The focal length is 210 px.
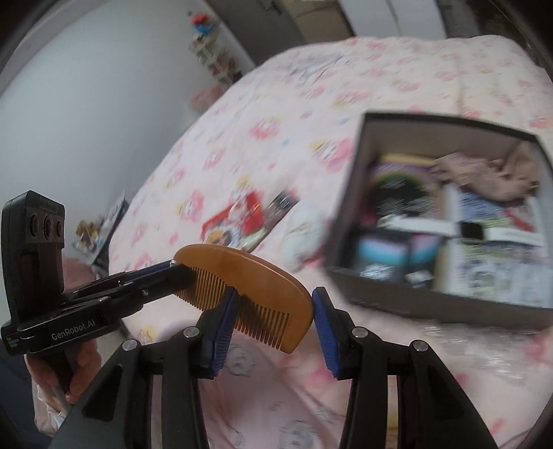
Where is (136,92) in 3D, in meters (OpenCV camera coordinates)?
(-1.318, -1.386, 1.380)

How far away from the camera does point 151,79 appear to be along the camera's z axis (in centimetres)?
142.7

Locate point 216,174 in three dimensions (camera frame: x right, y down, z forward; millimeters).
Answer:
(-142, -156, 507)

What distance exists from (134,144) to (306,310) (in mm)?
2182

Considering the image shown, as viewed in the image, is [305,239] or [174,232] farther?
[174,232]

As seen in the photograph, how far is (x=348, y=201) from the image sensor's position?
0.202 m

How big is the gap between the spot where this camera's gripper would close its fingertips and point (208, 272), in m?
0.046

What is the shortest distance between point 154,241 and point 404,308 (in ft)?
1.758

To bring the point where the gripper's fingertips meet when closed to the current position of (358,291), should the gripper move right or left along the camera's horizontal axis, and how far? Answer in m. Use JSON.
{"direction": "right", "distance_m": 0.077}

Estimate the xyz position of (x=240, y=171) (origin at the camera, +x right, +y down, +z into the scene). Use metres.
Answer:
(-0.076, -0.149, 0.468)

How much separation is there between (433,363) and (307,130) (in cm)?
48.3

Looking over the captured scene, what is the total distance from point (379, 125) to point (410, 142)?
5.4cm

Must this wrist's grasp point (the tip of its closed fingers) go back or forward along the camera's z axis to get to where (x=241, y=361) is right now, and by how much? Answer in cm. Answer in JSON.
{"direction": "forward", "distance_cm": 7.8}

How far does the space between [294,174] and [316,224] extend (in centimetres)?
15.1

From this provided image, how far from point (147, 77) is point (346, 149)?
2.225 meters

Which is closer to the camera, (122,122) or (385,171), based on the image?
(385,171)

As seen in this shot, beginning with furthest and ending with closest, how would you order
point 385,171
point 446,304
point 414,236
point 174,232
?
point 174,232
point 385,171
point 414,236
point 446,304

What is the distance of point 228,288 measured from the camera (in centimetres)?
11.4

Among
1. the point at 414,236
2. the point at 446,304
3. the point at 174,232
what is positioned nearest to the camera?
the point at 446,304

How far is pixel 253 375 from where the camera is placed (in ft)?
0.648

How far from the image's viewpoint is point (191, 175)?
0.570m

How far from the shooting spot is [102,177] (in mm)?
1426

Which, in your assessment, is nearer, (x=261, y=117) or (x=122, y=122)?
(x=261, y=117)

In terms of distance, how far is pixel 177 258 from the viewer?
0.488 ft

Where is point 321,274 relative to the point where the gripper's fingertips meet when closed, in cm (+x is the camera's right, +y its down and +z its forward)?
(6.1, 1.2, 13.8)

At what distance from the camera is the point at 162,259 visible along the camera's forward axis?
440mm

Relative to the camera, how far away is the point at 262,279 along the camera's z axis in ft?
0.385
